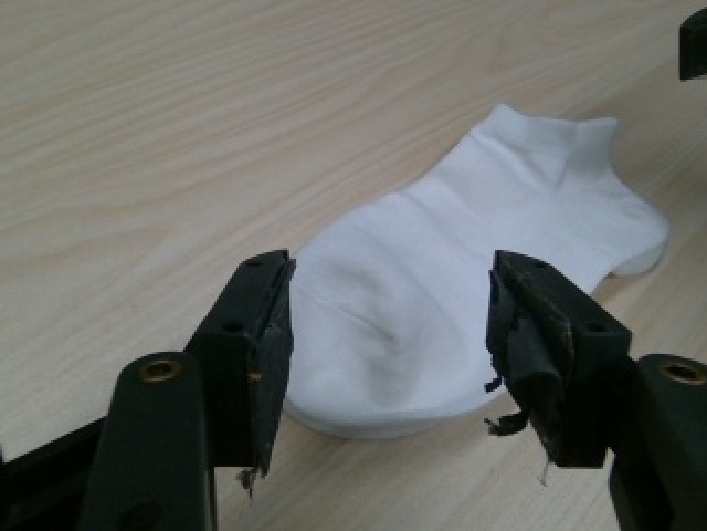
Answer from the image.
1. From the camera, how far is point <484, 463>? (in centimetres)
Roughly 14.5 cm from the viewpoint.
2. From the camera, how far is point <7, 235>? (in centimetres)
Roughly 15.8 cm from the viewpoint.
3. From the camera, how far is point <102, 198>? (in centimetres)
Roughly 17.3 cm from the viewpoint.
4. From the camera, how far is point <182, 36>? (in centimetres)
Roughly 23.6 cm from the viewpoint.
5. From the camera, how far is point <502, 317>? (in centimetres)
Roughly 9.8 cm from the viewpoint.
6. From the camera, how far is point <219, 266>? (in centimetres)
Roughly 16.6 cm from the viewpoint.
